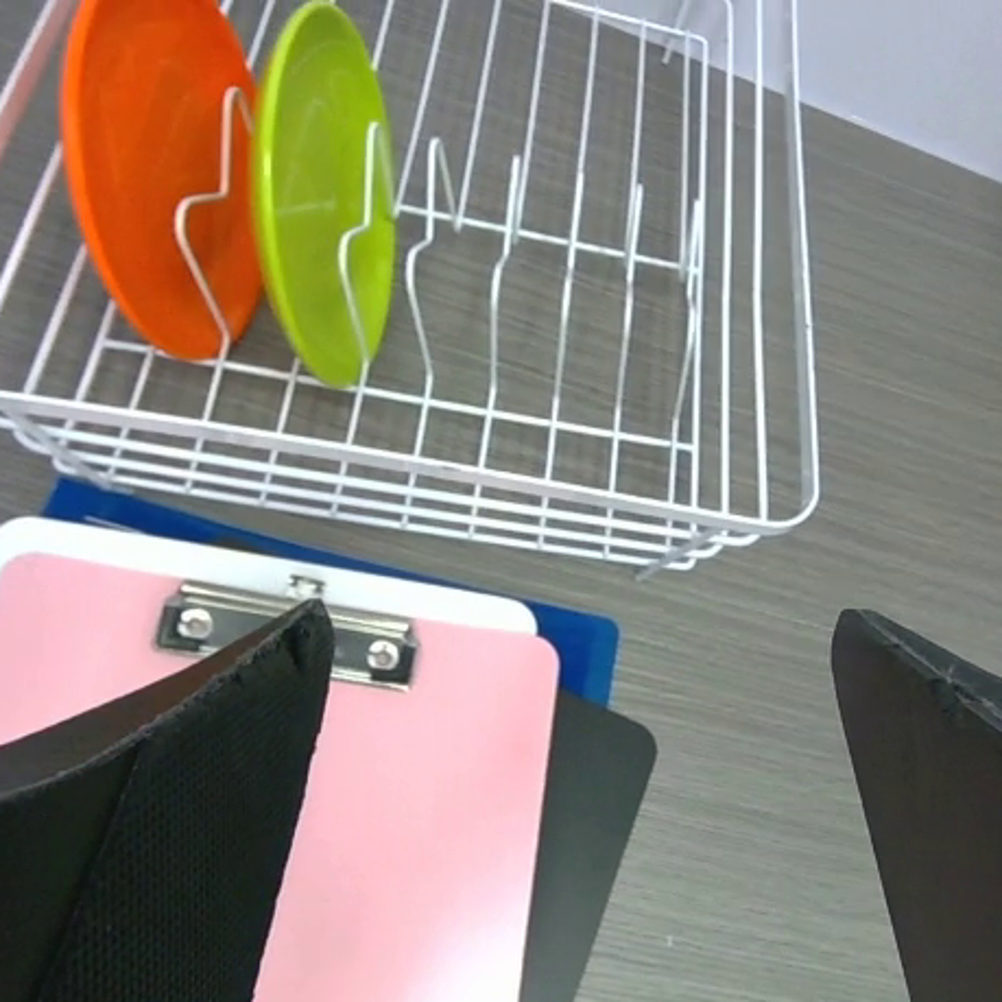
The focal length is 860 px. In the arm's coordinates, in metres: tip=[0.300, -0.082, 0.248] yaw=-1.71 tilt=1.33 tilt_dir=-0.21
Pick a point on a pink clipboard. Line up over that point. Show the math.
Pink clipboard: pixel (398, 937)
Where the gripper would land: (456, 800)
Error right in the picture ≈ -0.017 m
Error up in the picture ≈ -0.049 m
Picture right, in the arm's axes = (cos(yaw), sin(yaw)) = (cos(-1.71), sin(-1.71)) = (-0.139, -0.990)
Picture up, in the arm's axes = (-sin(yaw), cos(yaw)) = (0.990, -0.139)
Move = error right × picture right + error up × picture up = -0.017 × (-0.139, -0.990) + (-0.049) × (0.990, -0.139) = (-0.046, 0.024) m
New position = tip + move = (0.300, -0.082) + (-0.046, 0.024) = (0.254, -0.058) m
Distance to move = √((-0.046)² + 0.024²) = 0.052 m
Lined up to begin with (within 0.02 m)? 0.052 ≥ 0.02, so no
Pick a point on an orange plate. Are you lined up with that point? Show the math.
Orange plate: pixel (151, 64)
Where the gripper would land: (456, 800)
Error right in the picture ≈ -0.145 m
Error up in the picture ≈ 0.254 m
Picture right, in the arm's axes = (cos(yaw), sin(yaw)) = (cos(-1.71), sin(-1.71)) = (-0.139, -0.990)
Picture up, in the arm's axes = (-sin(yaw), cos(yaw)) = (0.990, -0.139)
Move = error right × picture right + error up × picture up = -0.145 × (-0.139, -0.990) + 0.254 × (0.990, -0.139) = (0.272, 0.108) m
New position = tip + move = (0.300, -0.082) + (0.272, 0.108) = (0.572, 0.026) m
Distance to move = √(0.272² + 0.108²) = 0.293 m
Lined up (within 0.02 m)? 0.293 ≥ 0.02, so no
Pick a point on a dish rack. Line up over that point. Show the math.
Dish rack: pixel (588, 387)
Where the gripper would land: (456, 800)
Error right in the picture ≈ 0.055 m
Error up in the picture ≈ 0.209 m
Picture right, in the arm's axes = (cos(yaw), sin(yaw)) = (cos(-1.71), sin(-1.71)) = (-0.139, -0.990)
Picture up, in the arm's axes = (-sin(yaw), cos(yaw)) = (0.990, -0.139)
Move = error right × picture right + error up × picture up = 0.055 × (-0.139, -0.990) + 0.209 × (0.990, -0.139) = (0.199, -0.084) m
New position = tip + move = (0.300, -0.082) + (0.199, -0.084) = (0.499, -0.166) m
Distance to move = √(0.199² + (-0.084)²) = 0.216 m
Lined up to begin with (within 0.02 m)? 0.216 ≥ 0.02, so no
